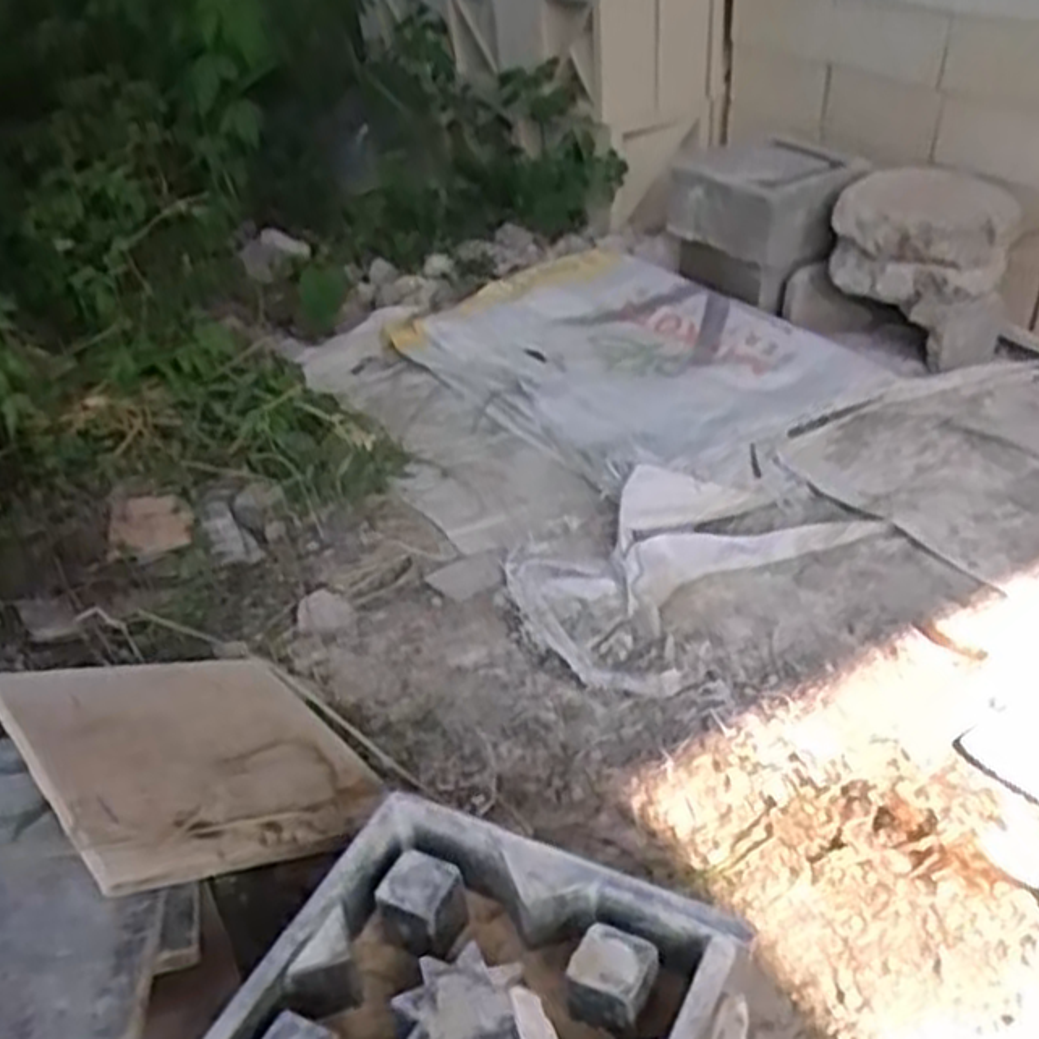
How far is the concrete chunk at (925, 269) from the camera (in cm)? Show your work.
Endpoints: (931, 168), (932, 372)
Actual size ≈ 26.1 cm
Size in pixels = √((932 − 931)² + (372 − 168)²) = 204 px
Focal length ≈ 1110 px
Distance from the camera = focal length × actual size / size in pixels = 1110 × 26.1 / 204 = 142.0 cm
